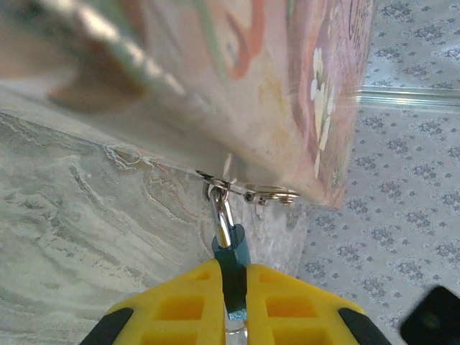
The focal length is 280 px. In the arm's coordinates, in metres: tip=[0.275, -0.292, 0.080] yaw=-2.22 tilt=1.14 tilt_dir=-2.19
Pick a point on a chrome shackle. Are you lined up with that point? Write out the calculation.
Chrome shackle: at (223, 215)
Where the gripper would land if lowered straight down: (93, 229)
Error right in the image ~ 0.003 m
Error up in the image ~ 0.020 m
Image right, in the arm's axes = (cos(yaw), sin(yaw)) = (cos(-2.22), sin(-2.22)) = (-0.605, -0.797)
Image up, in the arm's axes = (-sin(yaw), cos(yaw)) = (0.797, -0.605)
Move = error right * image right + error up * image up = 0.003 * (-0.605, -0.797) + 0.020 * (0.797, -0.605) = (0.014, -0.014) m
Target = tip + move = (0.275, -0.292) + (0.014, -0.014) = (0.289, -0.306) m
Distance to move = sqrt(0.014**2 + (-0.014)**2) = 0.01980 m
Lined up (within 0.02 m)? 0.01980 < 0.02, so yes
